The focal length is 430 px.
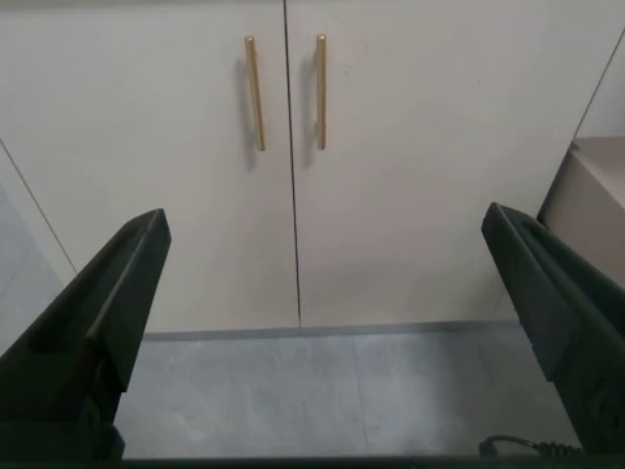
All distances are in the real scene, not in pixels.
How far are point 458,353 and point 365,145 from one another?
642mm

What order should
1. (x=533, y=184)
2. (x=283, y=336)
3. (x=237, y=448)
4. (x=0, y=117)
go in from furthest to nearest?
(x=283, y=336)
(x=237, y=448)
(x=533, y=184)
(x=0, y=117)

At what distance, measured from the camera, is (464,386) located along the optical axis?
95.9 cm

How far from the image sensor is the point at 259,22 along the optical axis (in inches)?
19.20

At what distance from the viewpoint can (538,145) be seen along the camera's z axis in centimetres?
63.2

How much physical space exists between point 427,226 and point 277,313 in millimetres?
362

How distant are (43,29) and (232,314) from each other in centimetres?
59.4

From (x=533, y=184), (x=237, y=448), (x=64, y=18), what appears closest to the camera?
(x=64, y=18)

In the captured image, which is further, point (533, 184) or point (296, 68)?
point (533, 184)

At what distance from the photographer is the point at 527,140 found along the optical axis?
0.623 metres

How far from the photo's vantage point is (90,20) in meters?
0.475

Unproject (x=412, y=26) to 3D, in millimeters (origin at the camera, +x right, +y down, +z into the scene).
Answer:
(117, -245, 502)

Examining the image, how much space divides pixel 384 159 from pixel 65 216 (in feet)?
1.706

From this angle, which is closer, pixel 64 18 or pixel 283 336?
pixel 64 18

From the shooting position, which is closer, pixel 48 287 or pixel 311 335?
pixel 48 287

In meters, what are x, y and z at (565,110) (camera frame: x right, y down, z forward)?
(0.350, -0.172, 0.594)

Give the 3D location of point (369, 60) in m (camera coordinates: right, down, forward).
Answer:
(0.070, -0.216, 0.527)

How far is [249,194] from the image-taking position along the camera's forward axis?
2.172 ft

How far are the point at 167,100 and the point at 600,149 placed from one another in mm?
640

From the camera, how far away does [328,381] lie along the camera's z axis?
3.164 feet

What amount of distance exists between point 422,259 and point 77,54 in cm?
63.0

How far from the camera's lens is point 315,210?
2.276 feet

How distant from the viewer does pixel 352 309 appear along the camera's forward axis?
893 mm
